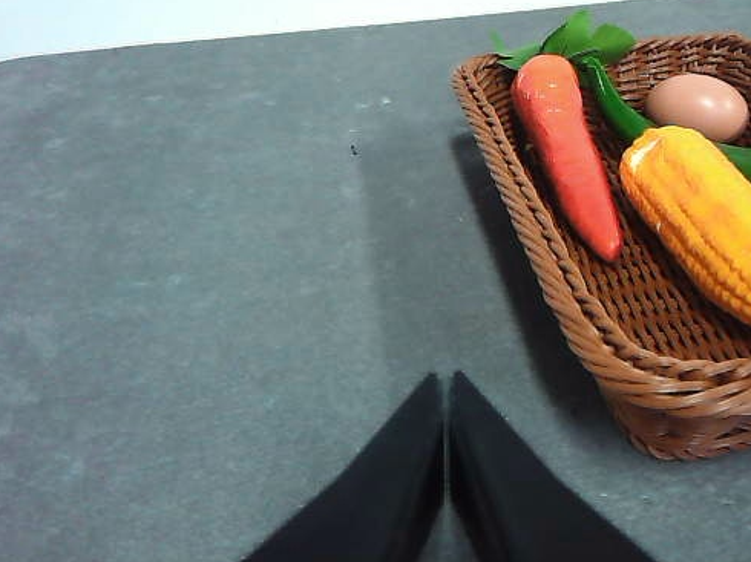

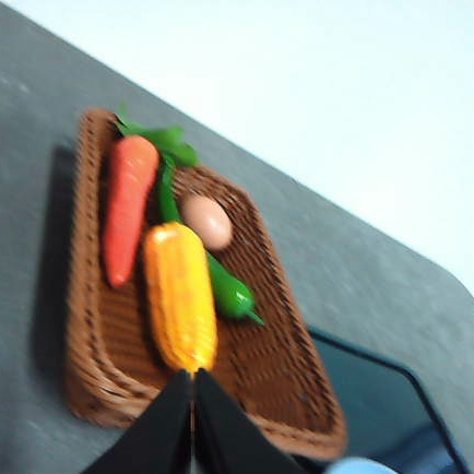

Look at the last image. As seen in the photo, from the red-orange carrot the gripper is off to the right.
